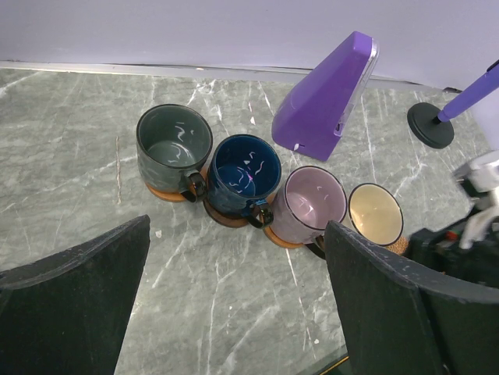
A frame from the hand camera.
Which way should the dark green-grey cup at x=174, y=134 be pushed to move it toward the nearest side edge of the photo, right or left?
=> left
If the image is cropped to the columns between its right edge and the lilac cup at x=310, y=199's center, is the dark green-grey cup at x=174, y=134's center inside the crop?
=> no
